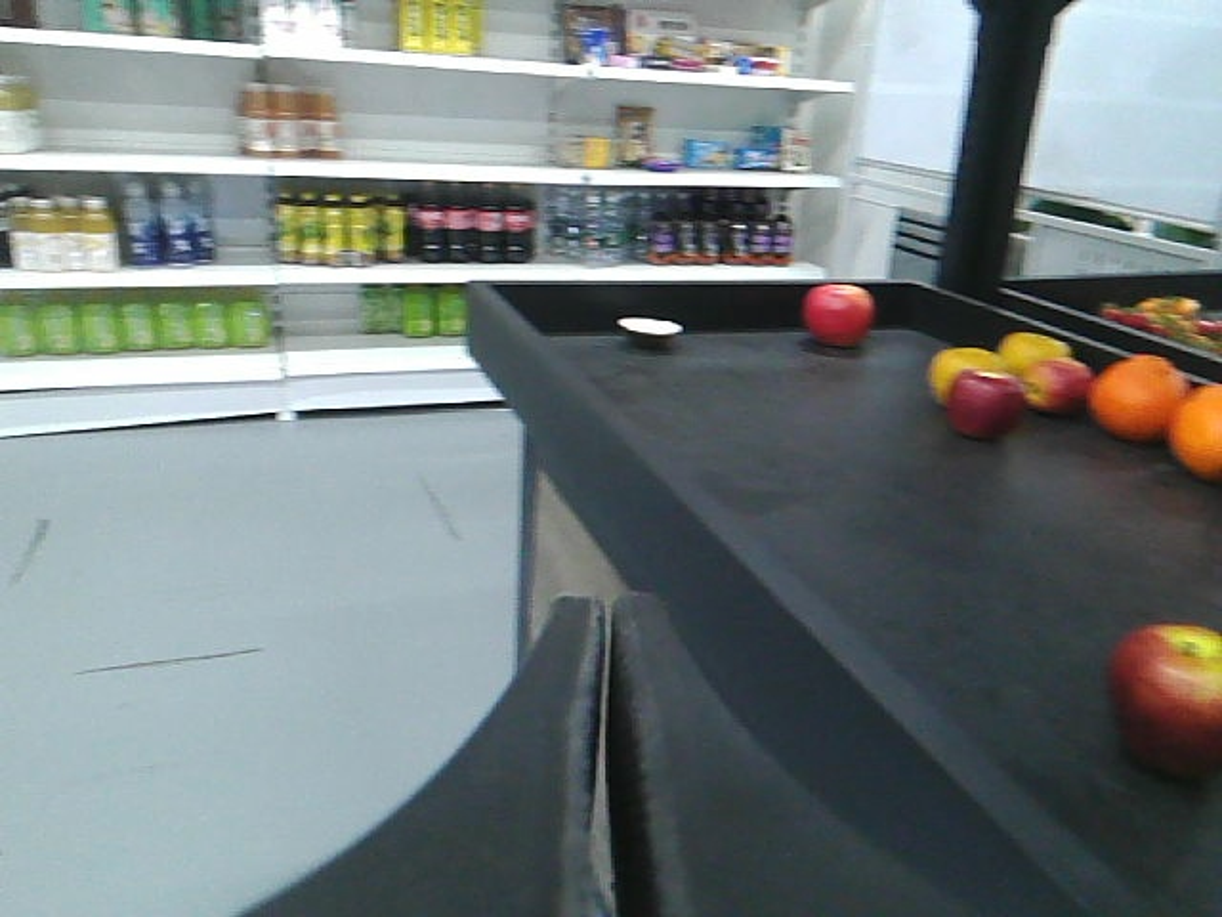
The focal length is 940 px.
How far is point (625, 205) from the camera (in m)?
3.194
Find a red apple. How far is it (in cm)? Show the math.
Pixel: (837, 310)
Edge pixels: (805, 310), (873, 319)
Size in the image = √((873 - 805)² + (319 - 310)²) = 69 px
Real size ≈ 9.5 cm
Distance from the camera = focal length × real size / size in the image = 940 × 9.5 / 69 = 129.4 cm
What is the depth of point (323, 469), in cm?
252.5
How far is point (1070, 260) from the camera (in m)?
2.111
